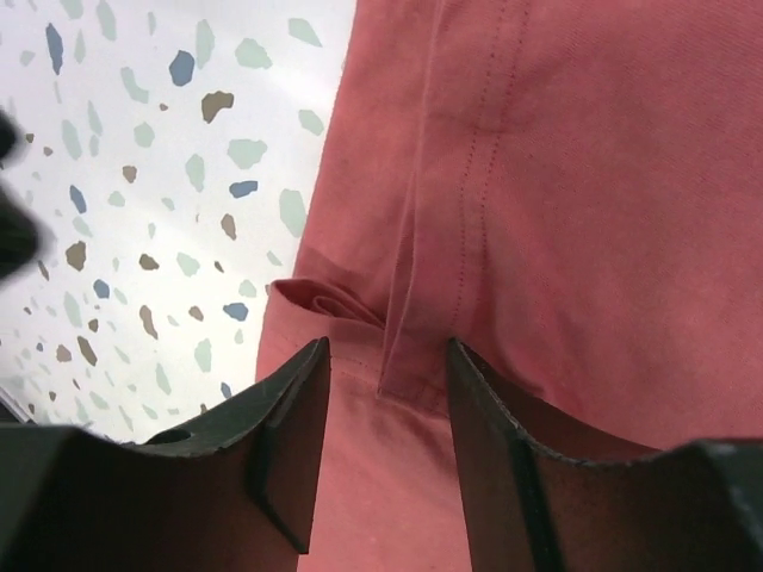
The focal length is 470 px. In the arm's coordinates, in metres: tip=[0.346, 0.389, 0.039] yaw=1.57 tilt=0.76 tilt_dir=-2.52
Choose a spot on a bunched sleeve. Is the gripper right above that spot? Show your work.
Bunched sleeve: at (329, 298)
Going straight down, the gripper lands at: (393, 345)
Error right in the picture ≈ -0.028 m
Error up in the picture ≈ 0.011 m
Picture right, in the arm's axes = (cos(yaw), sin(yaw)) = (cos(1.57), sin(1.57)) = (0.001, 1.000)
Picture up, in the arm's axes = (-sin(yaw), cos(yaw)) = (-1.000, 0.001)
Move = error right × picture right + error up × picture up = -0.028 × (0.001, 1.000) + 0.011 × (-1.000, 0.001) = (-0.011, -0.028) m
New position = tip + move = (0.346, 0.389) + (-0.011, -0.028) = (0.335, 0.361) m
Length of the move = √((-0.011)² + (-0.028)²) = 0.030 m
Lined up (within 0.02 m)? 0.030 ≥ 0.02, so no
